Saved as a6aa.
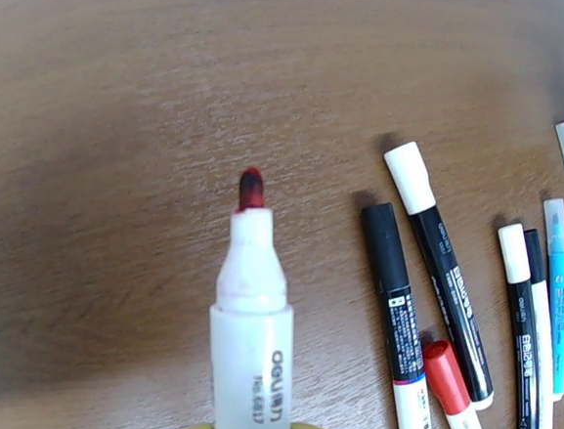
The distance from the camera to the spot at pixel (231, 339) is 6.9 cm.
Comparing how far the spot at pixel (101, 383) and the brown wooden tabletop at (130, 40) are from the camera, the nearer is the spot at pixel (101, 383).
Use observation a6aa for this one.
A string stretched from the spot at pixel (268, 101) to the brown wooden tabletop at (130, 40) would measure 7.2 cm.
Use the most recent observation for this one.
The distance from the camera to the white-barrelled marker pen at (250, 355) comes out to 6.9 cm.
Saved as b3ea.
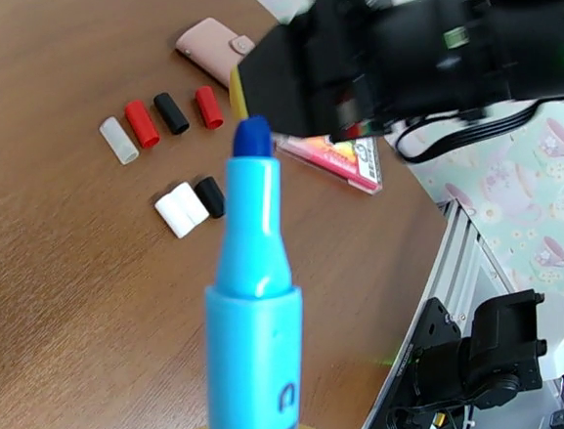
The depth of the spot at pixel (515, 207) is 54.7 cm.
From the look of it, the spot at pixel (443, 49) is 14.7 cm from the camera.
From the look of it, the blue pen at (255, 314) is 5.1 cm from the camera.
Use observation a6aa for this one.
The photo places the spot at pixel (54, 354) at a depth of 14.0 cm.
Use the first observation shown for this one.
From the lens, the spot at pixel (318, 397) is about 16.9 cm away.
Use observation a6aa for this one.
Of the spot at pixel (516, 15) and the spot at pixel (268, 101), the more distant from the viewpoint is the spot at pixel (516, 15).
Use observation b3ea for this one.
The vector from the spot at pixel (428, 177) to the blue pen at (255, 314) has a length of 60.1 cm.
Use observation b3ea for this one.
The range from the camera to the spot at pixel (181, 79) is 36.9 cm.
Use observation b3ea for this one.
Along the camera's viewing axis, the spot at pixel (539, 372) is 25.8 cm out.
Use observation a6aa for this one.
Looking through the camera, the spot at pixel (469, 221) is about 20.8 cm away.
